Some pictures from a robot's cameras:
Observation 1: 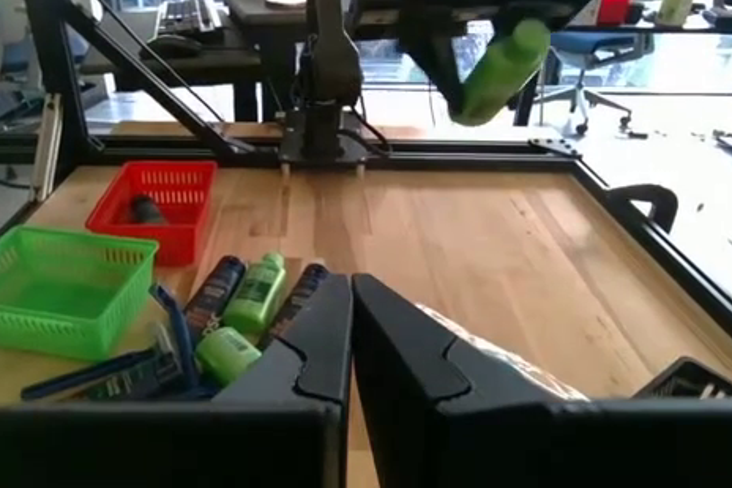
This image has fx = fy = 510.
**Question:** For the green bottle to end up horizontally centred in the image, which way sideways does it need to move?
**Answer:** left

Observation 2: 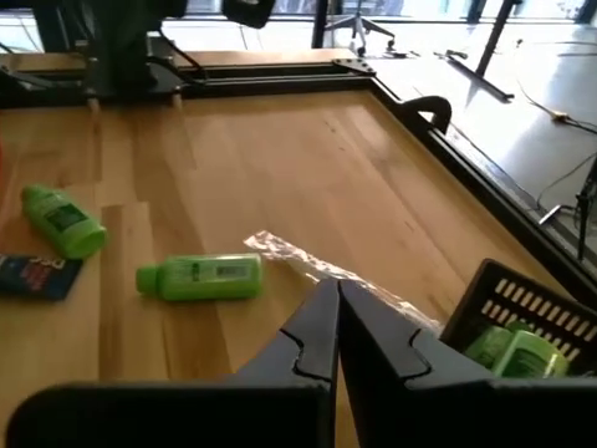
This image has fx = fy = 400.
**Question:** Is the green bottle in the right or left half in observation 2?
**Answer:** left

